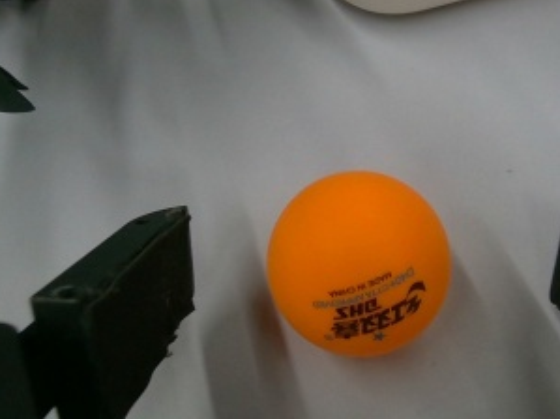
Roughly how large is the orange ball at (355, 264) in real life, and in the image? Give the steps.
Physical size ≈ 3.7 cm
Endpoints: (268, 264), (450, 264)
Size in pixels = 450 - 268 = 182 px
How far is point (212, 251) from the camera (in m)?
0.118
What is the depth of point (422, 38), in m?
0.157
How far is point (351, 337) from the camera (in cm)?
7.6
